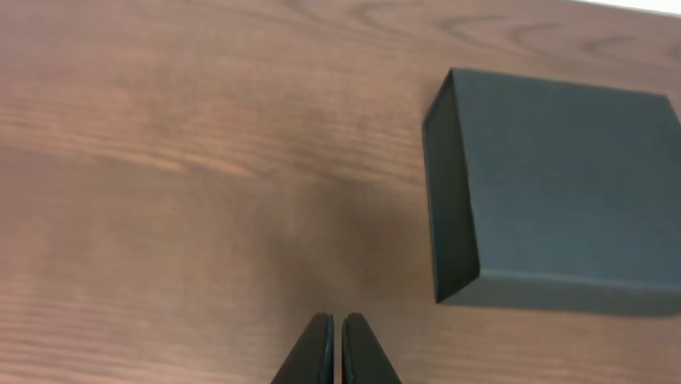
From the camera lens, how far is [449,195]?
1.018 ft

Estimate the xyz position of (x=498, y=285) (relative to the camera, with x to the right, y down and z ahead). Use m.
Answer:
(0.106, 0.063, 0.260)

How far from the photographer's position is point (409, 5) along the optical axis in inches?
19.97

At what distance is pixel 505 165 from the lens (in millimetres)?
287

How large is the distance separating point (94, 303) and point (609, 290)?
0.360m

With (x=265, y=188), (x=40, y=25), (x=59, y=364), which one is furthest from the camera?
(x=40, y=25)

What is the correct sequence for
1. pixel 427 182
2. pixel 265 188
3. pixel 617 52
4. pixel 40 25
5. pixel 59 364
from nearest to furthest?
pixel 59 364
pixel 265 188
pixel 427 182
pixel 40 25
pixel 617 52

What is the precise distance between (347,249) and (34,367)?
23.1 centimetres

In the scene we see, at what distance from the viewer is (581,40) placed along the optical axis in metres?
0.525

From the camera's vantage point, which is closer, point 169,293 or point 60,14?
point 169,293

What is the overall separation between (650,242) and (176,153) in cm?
38.1

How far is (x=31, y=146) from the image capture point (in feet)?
1.079

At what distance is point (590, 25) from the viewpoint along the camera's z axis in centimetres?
54.7

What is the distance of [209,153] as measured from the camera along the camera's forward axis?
13.82 inches

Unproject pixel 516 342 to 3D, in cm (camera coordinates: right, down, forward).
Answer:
(14.0, 12.0, 30.6)

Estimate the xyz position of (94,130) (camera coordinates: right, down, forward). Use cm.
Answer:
(-22.2, -5.5, 34.6)

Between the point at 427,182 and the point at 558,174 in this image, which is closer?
the point at 558,174

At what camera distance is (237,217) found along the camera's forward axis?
12.77 inches

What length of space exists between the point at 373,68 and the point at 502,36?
19.5 cm

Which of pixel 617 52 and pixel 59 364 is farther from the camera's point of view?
pixel 617 52

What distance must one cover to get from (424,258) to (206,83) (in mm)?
273

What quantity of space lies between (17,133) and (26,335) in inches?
7.09

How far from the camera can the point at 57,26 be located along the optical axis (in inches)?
15.79
